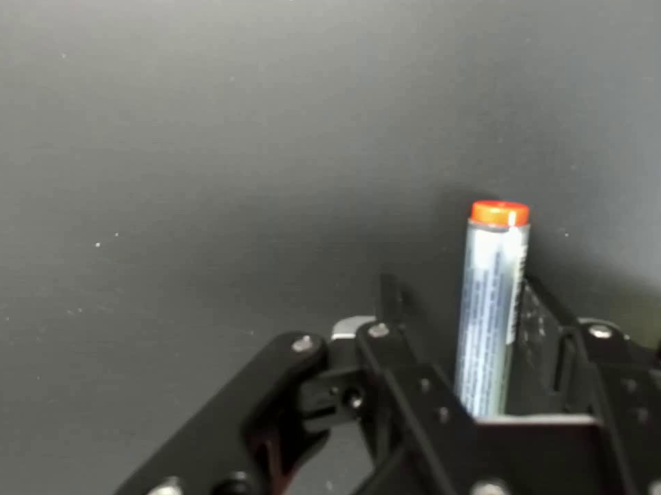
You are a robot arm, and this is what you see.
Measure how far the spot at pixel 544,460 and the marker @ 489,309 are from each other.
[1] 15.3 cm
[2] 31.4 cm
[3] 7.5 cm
3
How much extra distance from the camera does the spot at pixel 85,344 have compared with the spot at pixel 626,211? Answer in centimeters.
2.9 cm
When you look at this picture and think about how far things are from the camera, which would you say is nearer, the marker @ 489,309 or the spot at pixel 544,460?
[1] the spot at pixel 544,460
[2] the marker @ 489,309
1
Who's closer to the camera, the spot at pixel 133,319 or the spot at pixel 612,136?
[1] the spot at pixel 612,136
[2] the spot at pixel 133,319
1
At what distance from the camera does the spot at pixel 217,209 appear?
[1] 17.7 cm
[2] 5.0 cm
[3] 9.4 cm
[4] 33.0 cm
1
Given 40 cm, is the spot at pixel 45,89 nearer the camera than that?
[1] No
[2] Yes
2
